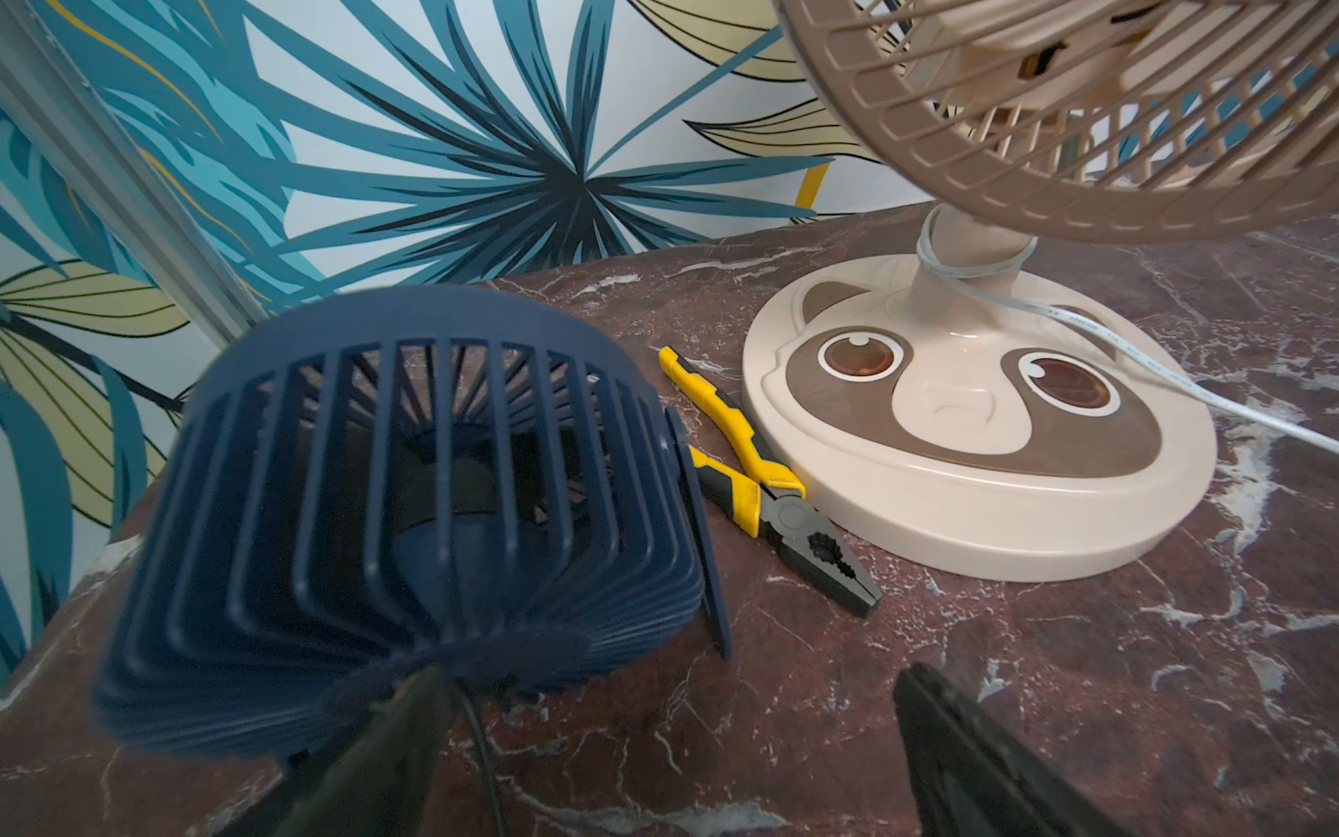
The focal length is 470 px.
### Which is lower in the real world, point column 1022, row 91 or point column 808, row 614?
point column 808, row 614

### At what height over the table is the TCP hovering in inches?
roughly 3.5 in

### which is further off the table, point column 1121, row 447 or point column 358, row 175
point column 358, row 175

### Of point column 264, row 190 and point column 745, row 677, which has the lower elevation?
point column 745, row 677

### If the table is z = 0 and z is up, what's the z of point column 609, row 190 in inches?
roughly 1.5 in

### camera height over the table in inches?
roughly 7.6 in

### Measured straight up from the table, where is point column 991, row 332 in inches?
roughly 1.4 in

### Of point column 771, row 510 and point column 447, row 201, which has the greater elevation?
point column 447, row 201

